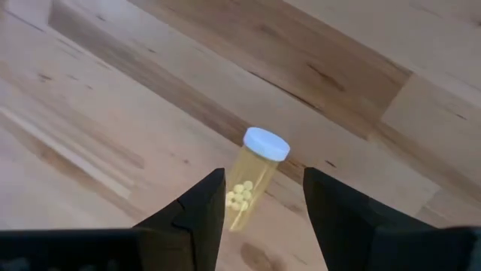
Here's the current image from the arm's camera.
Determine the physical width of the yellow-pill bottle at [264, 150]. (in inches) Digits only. 1.0
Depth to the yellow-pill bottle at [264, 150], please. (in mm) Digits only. 142
